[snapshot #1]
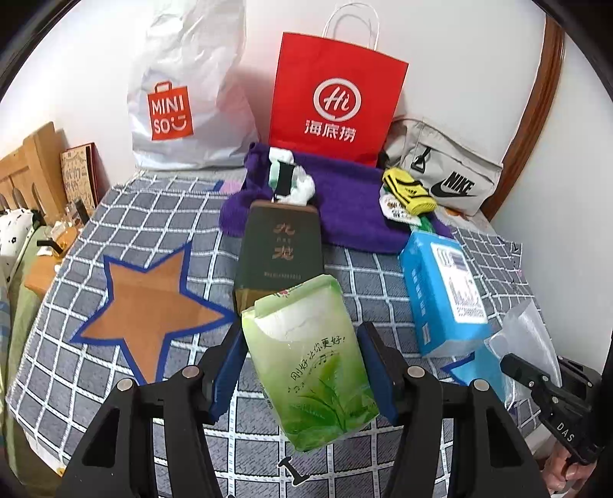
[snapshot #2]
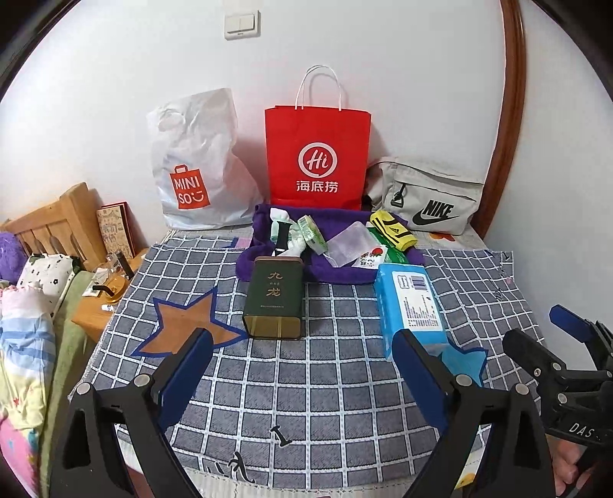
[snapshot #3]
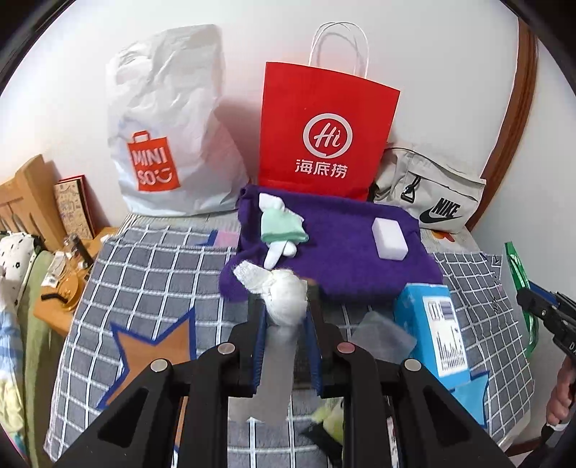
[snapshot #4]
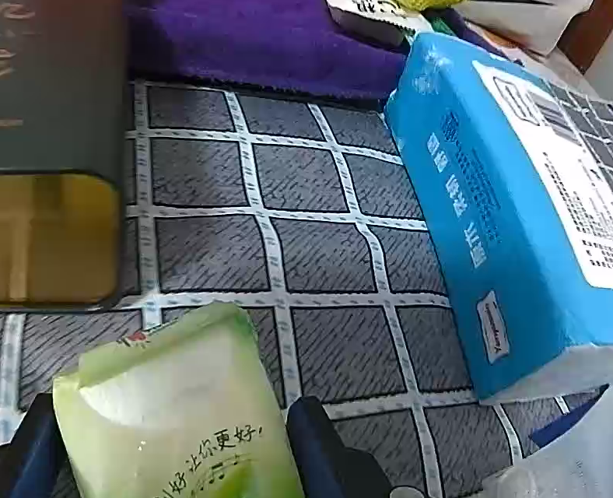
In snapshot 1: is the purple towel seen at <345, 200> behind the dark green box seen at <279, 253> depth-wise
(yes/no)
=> Yes
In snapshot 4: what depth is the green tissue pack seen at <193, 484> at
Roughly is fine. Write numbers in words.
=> Four inches
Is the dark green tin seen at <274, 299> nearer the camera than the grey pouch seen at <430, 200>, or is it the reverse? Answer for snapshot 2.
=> The dark green tin
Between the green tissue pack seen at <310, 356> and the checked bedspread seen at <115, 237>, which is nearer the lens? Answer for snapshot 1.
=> The green tissue pack
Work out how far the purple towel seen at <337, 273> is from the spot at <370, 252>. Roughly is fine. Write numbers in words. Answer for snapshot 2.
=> Four inches
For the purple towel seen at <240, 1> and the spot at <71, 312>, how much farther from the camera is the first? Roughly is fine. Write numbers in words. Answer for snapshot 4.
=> Six inches
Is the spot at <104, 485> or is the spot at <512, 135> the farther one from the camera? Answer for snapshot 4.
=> The spot at <512, 135>
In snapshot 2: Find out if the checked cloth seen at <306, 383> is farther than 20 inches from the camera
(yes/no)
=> No
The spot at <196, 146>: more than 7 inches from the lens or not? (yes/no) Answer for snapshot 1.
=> Yes
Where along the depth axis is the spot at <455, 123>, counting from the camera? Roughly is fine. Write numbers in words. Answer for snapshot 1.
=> Eighteen inches
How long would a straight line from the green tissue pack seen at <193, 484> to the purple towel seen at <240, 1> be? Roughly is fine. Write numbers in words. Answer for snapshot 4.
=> Eleven inches
